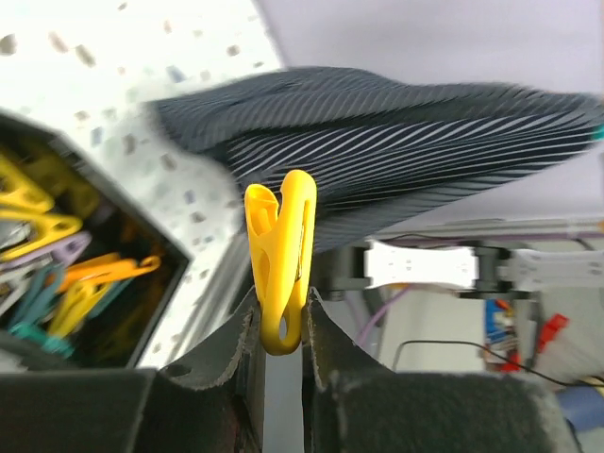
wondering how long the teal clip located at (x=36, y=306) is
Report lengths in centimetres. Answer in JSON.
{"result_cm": 4.5}
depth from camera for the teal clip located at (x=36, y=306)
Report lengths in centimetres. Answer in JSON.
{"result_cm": 26.0}
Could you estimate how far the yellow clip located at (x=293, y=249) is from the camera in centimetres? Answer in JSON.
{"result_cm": 11.6}
